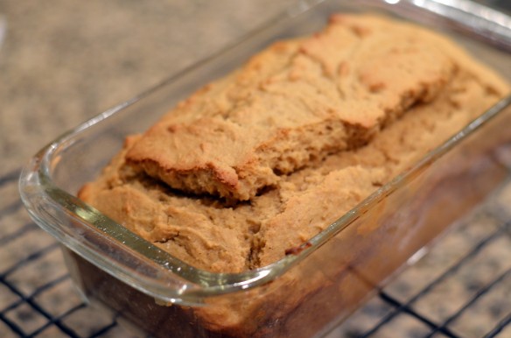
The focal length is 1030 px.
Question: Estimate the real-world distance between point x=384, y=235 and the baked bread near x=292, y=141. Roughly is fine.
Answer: 6 cm

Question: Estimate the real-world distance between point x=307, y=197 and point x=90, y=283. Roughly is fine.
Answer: 10 cm

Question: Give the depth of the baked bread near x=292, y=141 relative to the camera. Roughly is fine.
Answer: 45 cm

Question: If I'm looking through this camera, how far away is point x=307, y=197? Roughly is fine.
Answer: 43 cm

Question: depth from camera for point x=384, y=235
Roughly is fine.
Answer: 45 cm

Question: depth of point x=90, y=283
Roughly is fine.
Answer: 45 cm

